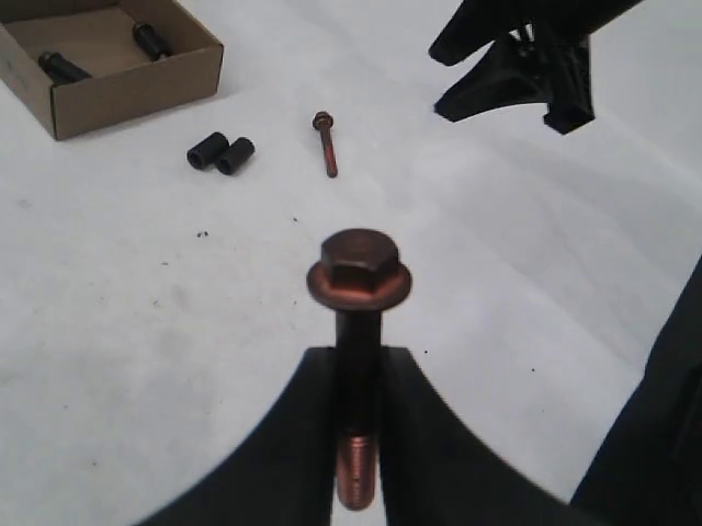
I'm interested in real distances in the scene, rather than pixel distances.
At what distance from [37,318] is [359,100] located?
1.199ft

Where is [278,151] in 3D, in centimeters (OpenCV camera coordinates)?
(-6.5, -7.8, 47.5)

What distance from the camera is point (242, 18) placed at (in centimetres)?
59.4

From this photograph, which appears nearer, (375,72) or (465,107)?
(465,107)

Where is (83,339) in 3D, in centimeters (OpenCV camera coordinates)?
(-15.6, 5.8, 31.8)

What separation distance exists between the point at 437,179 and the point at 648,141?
35.0 centimetres

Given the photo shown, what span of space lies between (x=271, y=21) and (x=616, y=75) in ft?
1.408

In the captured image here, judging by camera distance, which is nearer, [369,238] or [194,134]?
[369,238]

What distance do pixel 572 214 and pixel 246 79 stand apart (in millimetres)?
351

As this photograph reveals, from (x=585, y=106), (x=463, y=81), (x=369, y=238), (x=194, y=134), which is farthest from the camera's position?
(x=194, y=134)

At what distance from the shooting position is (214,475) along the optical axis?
71 millimetres

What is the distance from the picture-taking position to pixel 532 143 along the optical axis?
0.615 meters

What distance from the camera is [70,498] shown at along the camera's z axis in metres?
0.266

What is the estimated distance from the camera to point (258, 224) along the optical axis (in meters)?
0.414

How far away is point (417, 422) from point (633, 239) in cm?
54.6

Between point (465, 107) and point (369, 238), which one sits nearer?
point (369, 238)

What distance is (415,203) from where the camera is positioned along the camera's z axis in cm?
48.7

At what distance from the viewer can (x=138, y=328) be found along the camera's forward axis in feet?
1.089

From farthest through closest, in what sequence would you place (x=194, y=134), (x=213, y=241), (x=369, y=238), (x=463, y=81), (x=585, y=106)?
1. (x=194, y=134)
2. (x=213, y=241)
3. (x=463, y=81)
4. (x=585, y=106)
5. (x=369, y=238)

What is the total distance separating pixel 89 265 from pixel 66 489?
13.6cm

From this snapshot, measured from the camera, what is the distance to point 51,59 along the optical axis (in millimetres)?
434

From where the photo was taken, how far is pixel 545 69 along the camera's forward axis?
293mm

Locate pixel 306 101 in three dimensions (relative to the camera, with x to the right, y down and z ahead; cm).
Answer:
(-4.4, -13.7, 53.4)
